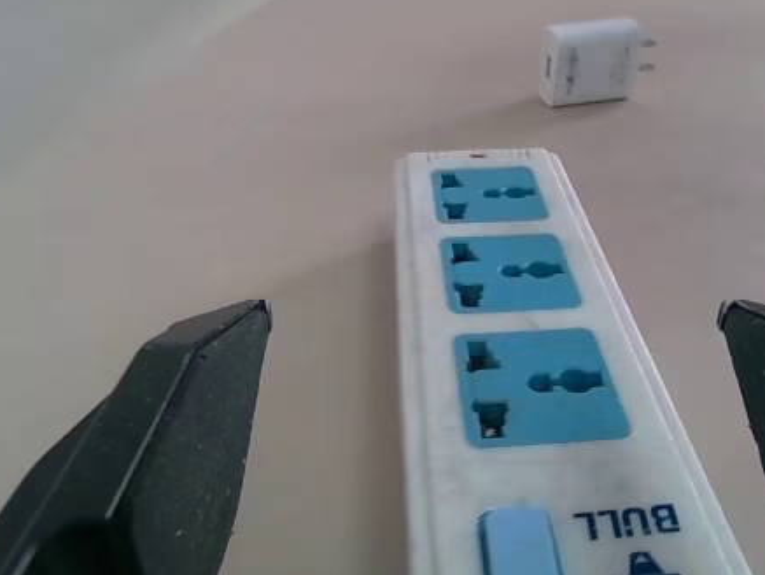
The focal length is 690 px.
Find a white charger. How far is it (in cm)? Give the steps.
Location: (592, 62)
Edge pixels: (541, 63), (638, 63)
Size in the image = 638 - 541 = 97 px
Real size ≈ 4.9 cm
Distance from the camera = focal length · real size / size in the image = 690 · 4.9 / 97 = 34.9 cm
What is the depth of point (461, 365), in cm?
14.3
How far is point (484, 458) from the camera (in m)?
0.12
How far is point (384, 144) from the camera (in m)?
0.31
